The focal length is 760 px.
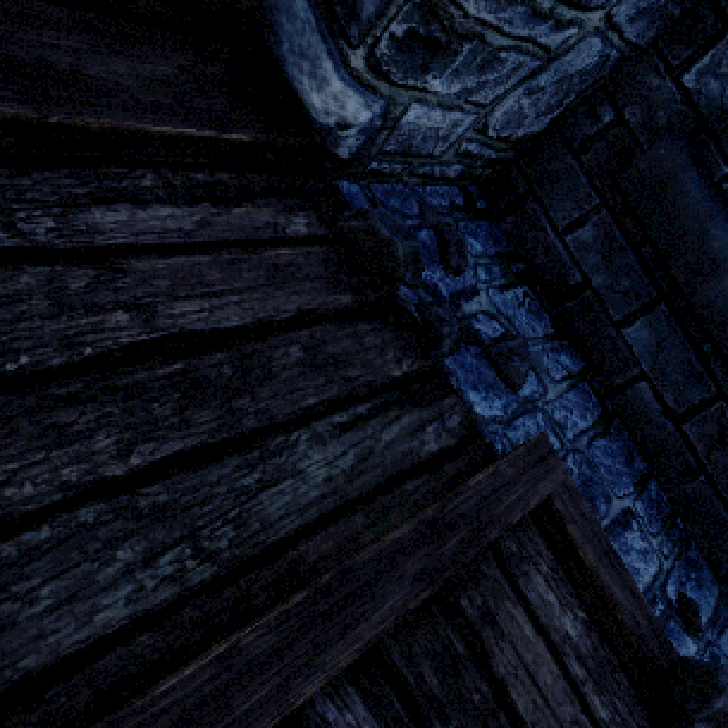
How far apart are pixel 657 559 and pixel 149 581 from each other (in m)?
2.07

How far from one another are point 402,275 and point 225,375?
0.87 metres

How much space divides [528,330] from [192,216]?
1.48 meters

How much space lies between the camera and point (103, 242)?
5.96 feet

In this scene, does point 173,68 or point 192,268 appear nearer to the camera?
point 192,268

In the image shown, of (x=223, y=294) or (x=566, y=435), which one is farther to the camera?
(x=566, y=435)

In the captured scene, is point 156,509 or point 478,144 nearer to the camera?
point 156,509

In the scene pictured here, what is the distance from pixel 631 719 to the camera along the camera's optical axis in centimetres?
204

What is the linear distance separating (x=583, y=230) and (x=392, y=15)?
1.39m

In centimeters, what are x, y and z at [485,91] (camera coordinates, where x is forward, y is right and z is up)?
(253, 40, 86)

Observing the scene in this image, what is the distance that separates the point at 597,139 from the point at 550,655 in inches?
80.9

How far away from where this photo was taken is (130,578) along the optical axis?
1.41 metres

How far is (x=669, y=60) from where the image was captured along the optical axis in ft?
9.39

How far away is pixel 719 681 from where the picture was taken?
7.01 feet

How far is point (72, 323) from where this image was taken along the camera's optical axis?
1639 mm

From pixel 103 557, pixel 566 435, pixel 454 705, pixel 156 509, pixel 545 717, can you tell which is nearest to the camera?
pixel 103 557

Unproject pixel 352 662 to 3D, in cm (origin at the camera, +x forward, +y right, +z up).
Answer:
(152, -2, -61)

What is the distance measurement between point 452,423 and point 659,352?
3.89ft

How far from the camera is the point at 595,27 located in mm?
2522

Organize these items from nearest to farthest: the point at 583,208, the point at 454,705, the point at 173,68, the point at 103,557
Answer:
the point at 103,557
the point at 454,705
the point at 173,68
the point at 583,208

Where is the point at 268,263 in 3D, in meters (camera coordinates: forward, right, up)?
(2.17, -0.25, 0.26)

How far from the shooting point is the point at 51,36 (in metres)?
1.94

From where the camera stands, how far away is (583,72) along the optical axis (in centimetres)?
282
